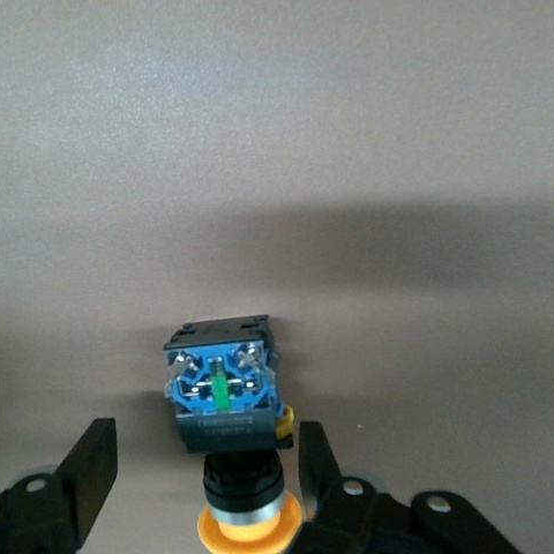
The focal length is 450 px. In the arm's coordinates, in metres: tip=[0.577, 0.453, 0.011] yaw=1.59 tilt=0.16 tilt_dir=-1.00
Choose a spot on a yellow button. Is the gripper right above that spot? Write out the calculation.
Yellow button: at (226, 421)
Spot straight below the gripper: (210, 441)
Offset right in the picture ≈ 0.009 m
Offset up in the picture ≈ 0.019 m
Picture right, in the arm's axes = (cos(yaw), sin(yaw)) = (cos(1.59), sin(1.59)) = (-0.019, 1.000)
Picture up, in the arm's axes = (-sin(yaw), cos(yaw)) = (-1.000, -0.019)
Move = offset right · picture right + offset up · picture up = 0.009 · (-0.019, 1.000) + 0.019 · (-1.000, -0.019) = (-0.019, 0.009) m
Target = tip + move = (0.577, 0.453) + (-0.019, 0.009) = (0.558, 0.462) m
Distance to move = √((-0.019)² + 0.009²) = 0.021 m
Lined up (within 0.02 m)? 0.021 ≥ 0.02, so no
